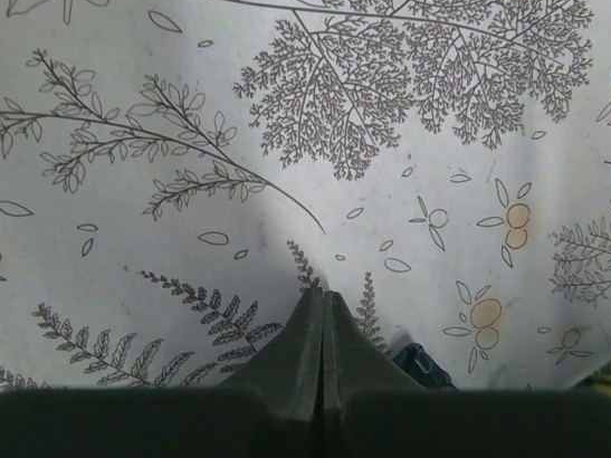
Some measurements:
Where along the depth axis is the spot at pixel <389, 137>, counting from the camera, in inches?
5.8in

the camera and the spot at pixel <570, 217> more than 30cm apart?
no

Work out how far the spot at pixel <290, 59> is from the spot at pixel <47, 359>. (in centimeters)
10.9cm

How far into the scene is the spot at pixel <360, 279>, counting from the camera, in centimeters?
15.5cm

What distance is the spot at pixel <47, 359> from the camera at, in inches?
5.4in

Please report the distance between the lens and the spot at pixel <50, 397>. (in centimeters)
3.5cm

